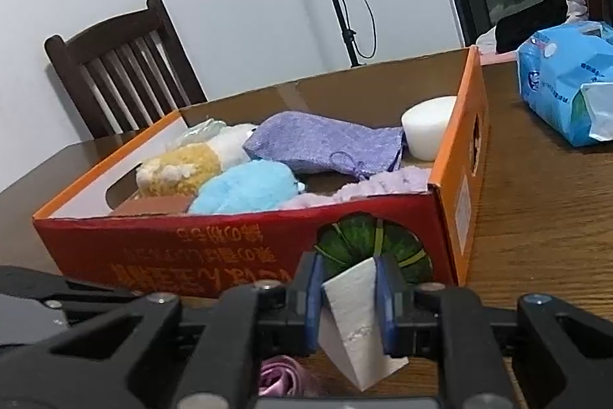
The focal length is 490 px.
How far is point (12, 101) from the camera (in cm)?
82.4
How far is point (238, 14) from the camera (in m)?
1.558
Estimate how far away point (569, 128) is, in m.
0.324
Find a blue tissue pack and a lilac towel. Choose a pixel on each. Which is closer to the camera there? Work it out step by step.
Blue tissue pack: pixel (591, 81), depth ≈ 30.7 cm
Lilac towel: pixel (312, 143), depth ≈ 38.5 cm
Depths: 30.7 < 38.5
Closer: blue tissue pack
